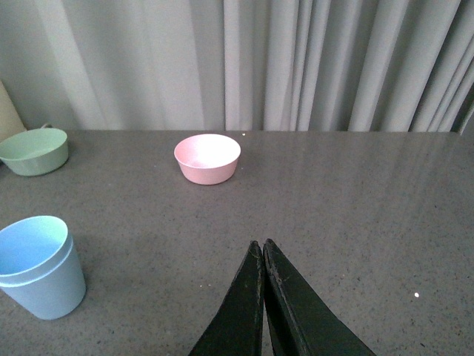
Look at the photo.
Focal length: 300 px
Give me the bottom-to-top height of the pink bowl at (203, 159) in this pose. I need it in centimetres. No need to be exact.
4 cm.
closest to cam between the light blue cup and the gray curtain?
The light blue cup.
